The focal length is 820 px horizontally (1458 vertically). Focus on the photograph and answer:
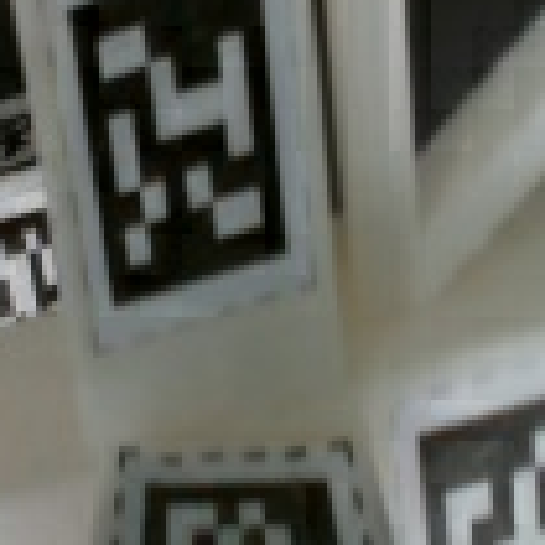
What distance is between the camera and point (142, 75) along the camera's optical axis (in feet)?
0.273

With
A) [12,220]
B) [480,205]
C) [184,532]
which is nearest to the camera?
[184,532]

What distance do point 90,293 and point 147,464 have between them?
0.041ft

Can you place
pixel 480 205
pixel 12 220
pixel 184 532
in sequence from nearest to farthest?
1. pixel 184 532
2. pixel 480 205
3. pixel 12 220

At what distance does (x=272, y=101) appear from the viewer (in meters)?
0.085

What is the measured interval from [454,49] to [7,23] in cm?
9.9

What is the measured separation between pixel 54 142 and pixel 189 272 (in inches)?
0.65

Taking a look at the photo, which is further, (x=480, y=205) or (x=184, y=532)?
(x=480, y=205)

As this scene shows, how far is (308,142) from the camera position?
0.086 meters

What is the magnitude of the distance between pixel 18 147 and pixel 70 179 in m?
0.085

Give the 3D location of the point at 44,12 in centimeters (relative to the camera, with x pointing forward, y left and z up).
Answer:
(8.1, 2.3, 1.5)

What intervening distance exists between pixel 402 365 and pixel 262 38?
2.6 centimetres

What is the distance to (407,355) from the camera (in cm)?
9.3

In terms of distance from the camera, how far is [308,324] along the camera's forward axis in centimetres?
9.0

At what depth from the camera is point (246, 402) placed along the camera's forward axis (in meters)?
0.092

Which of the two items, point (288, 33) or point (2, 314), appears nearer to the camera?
point (288, 33)

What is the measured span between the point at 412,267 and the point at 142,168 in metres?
0.033

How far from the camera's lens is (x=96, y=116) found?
8.4cm

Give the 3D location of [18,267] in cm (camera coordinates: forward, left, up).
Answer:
(15.9, 5.1, 0.1)

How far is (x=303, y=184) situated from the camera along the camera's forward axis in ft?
0.285

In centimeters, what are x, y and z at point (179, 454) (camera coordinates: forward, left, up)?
(8.8, 1.0, -1.1)

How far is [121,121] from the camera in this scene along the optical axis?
0.276ft

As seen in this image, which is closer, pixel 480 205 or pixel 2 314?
pixel 480 205
